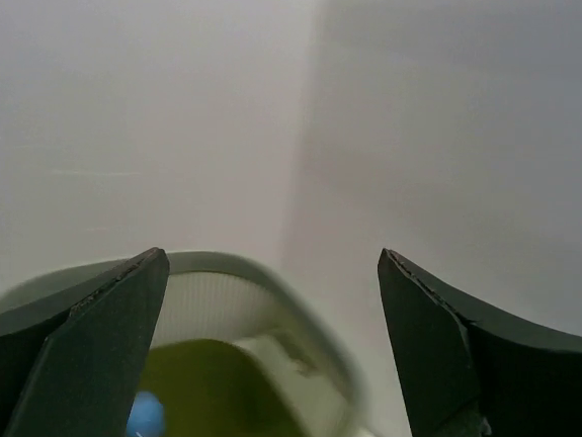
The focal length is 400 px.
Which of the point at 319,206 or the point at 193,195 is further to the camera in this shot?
the point at 319,206

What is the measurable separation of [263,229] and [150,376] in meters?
0.315

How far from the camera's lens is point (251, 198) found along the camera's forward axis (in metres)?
0.620

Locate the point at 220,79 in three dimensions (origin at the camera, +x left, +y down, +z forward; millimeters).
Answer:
(93, -183, 518)

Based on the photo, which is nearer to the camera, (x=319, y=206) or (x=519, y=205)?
(x=519, y=205)

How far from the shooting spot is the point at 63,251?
1.649ft

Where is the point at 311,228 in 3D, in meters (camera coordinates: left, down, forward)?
(-0.035, 0.016, 0.684)

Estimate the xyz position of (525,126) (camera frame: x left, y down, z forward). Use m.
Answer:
(-0.217, -0.085, 0.363)

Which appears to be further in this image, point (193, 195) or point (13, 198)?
point (193, 195)

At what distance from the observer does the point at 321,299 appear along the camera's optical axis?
68.2cm

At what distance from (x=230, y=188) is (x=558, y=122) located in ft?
1.351

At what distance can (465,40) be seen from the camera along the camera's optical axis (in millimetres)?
411

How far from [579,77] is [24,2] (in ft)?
1.696

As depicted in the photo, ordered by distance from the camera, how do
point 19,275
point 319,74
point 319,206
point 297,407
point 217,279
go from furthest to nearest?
point 319,206, point 319,74, point 19,275, point 217,279, point 297,407

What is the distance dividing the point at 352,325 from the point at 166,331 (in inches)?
12.53

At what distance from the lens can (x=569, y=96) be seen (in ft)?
1.084

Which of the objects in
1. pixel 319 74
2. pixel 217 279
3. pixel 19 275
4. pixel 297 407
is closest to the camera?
pixel 297 407

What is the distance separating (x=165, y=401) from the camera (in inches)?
15.59

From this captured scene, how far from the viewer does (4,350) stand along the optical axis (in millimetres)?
66

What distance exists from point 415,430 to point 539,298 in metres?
0.324

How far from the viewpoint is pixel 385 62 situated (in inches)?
19.96

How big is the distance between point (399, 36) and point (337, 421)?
1.418 ft

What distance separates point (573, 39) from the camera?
1.069 ft
